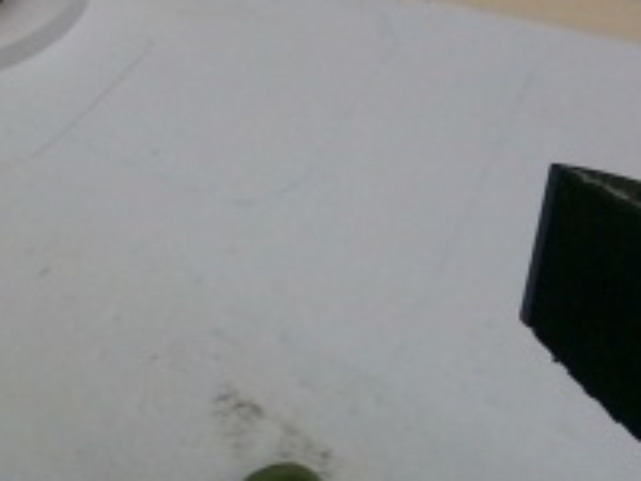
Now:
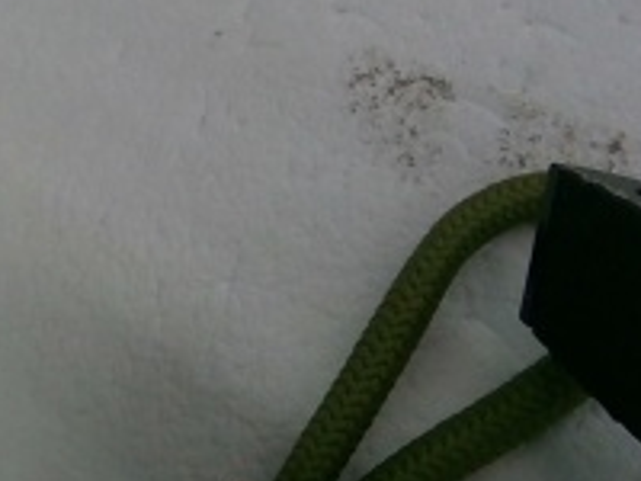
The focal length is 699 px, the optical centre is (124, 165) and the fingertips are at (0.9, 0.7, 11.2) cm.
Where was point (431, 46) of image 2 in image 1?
[256, 388]
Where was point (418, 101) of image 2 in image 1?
[246, 415]
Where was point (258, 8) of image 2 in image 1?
[176, 346]
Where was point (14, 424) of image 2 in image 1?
out of view
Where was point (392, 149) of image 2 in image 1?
[231, 438]
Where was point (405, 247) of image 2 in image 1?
out of view
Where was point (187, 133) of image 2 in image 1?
[131, 411]
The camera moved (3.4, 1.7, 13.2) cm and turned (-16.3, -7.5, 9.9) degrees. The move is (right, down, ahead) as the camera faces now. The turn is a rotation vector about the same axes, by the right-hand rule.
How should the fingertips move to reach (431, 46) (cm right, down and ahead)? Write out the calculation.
Same point in image 1: (256, 388)
Lens distortion: small
Corrected for the turn = (256, 388) rotated by (16.3, 7.5, -9.9) degrees = (365, 154)
Disparity in y = 154 - 46 = 108 px
Pixels from centre = 154 - 165 = -11 px
Depth = (focal length * move down - pixels from centre * move ahead) / disparity = (699 * 1.7 - (-11) * 13.2) / 108 = (1188.3 - (-145.2)) / 108 = 1333.5 / 108 = 12.3 cm
Right of the camera = (x - centre x) * depth / focal length = (431 - 124) * 12.3 / 699 = 5.4 cm
Down from the camera = (y - centre y) * depth / focal length = (46 - 165) * 12.3 / 699 = -2.1 cm
Offset = (right, down, depth) - fingertips = (5.4, -2.1, 12.3) - (0.9, 0.7, 11.2) = (4.5, -2.8, 1.1) cm
Between the fingers? no
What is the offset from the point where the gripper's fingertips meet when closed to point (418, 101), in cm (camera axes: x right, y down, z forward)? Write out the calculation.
Same point in image 1: (246, 415)
Lens distortion: small
Corrected for the turn = (246, 415) rotated by (16.3, 7.5, -9.9) degrees = (358, 180)
Disparity in y = 180 - 101 = 79 px
Pixels from centre = 180 - 165 = 15 px
Depth = (focal length * move down - pixels from centre * move ahead) / disparity = (699 * 1.7 - 15 * 13.2) / 79 = (1188.3 - 198) / 79 = 990.3 / 79 = 12.5 cm
Right of the camera = (x - centre x) * depth / focal length = (418 - 124) * 12.5 / 699 = 5.3 cm
Down from the camera = (y - centre y) * depth / focal length = (101 - 165) * 12.5 / 699 = -1.1 cm
Offset = (right, down, depth) - fingertips = (5.3, -1.1, 12.5) - (0.9, 0.7, 11.2) = (4.4, -1.8, 1.3) cm
Between the fingers? no
